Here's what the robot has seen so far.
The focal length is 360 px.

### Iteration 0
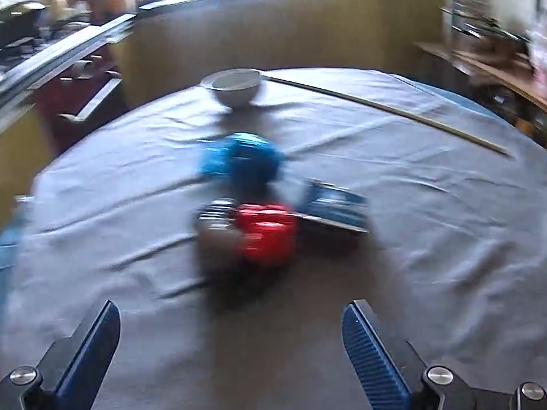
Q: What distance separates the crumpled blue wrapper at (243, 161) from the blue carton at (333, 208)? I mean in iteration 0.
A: 0.127 m

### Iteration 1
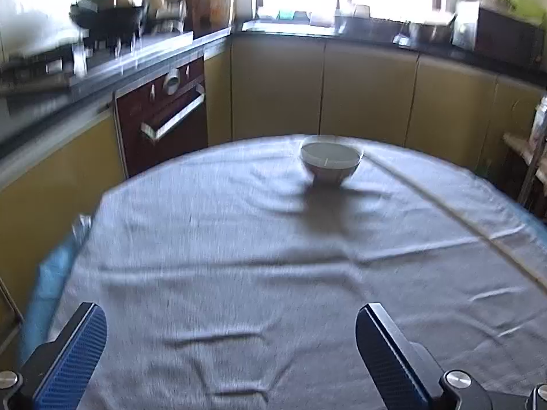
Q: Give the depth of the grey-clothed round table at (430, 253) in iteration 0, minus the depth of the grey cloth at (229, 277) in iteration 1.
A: -0.131 m
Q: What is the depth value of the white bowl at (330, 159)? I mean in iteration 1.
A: 0.640 m
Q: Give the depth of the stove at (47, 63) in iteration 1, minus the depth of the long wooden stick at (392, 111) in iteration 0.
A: 0.225 m
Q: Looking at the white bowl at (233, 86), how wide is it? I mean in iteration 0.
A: 0.091 m
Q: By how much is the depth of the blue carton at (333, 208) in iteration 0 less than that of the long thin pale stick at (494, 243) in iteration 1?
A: 0.134 m
